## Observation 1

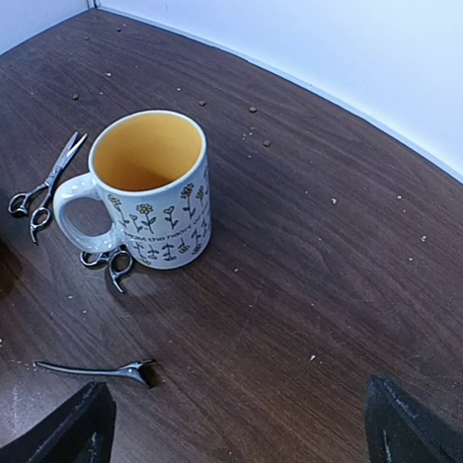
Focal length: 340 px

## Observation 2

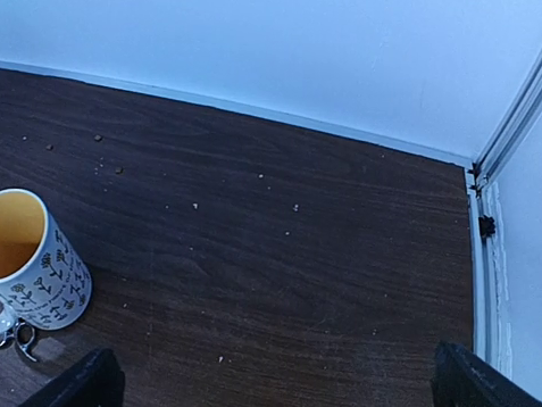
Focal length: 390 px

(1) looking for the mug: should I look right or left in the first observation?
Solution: left
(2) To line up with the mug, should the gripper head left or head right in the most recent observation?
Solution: left
